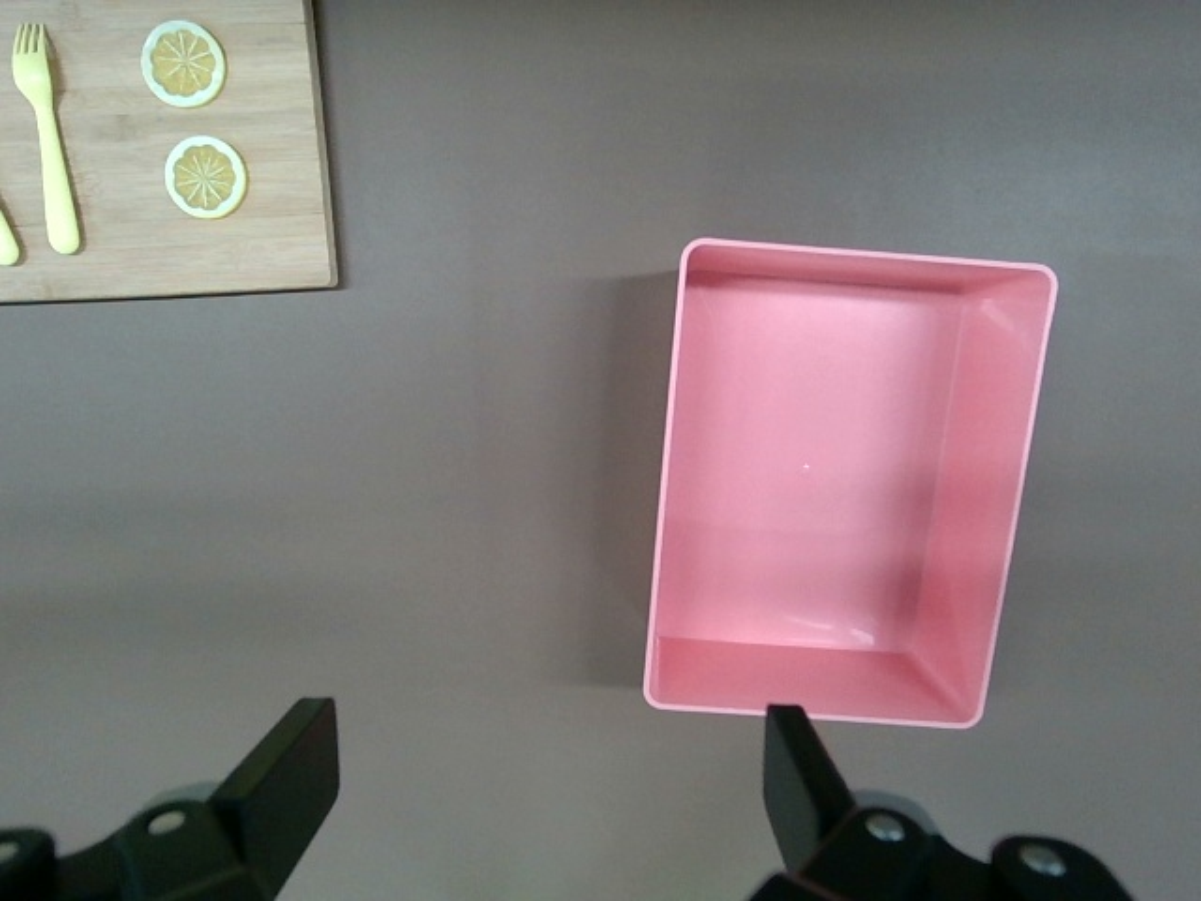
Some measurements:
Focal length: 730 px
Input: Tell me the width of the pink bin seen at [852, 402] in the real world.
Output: 25.3 cm
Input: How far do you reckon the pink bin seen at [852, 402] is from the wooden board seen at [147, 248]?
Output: 56.1 cm
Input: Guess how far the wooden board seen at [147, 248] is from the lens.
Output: 55.3 cm
